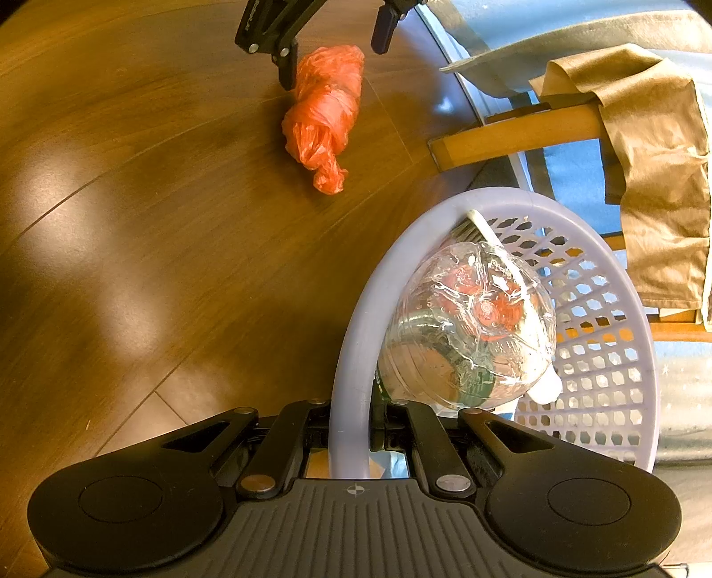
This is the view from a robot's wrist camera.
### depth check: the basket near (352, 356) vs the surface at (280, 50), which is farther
surface at (280, 50)

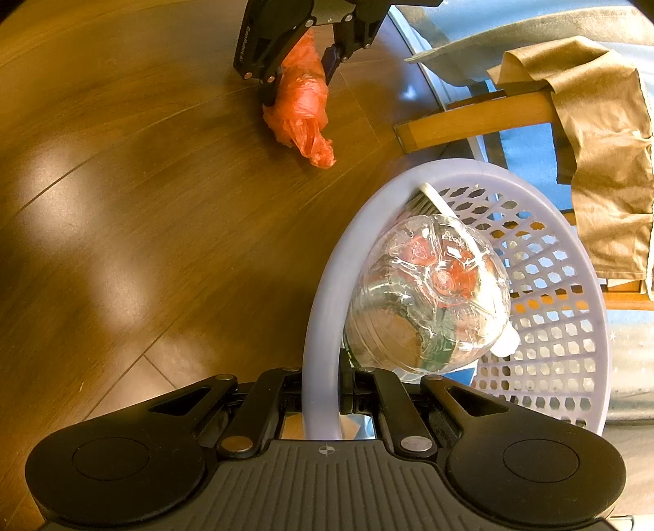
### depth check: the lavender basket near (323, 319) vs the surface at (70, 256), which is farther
surface at (70, 256)

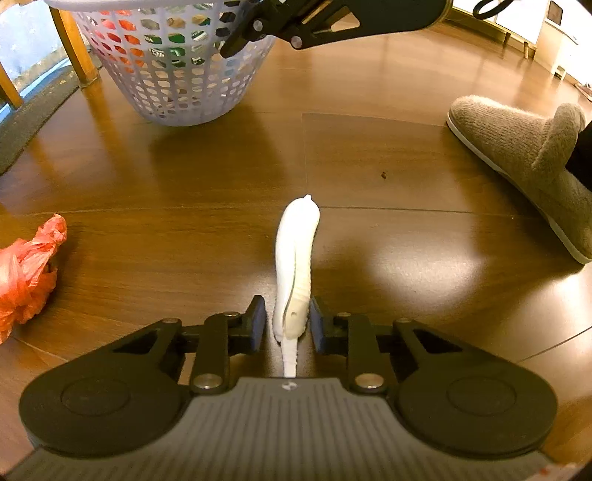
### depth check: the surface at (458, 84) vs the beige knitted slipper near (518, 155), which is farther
surface at (458, 84)

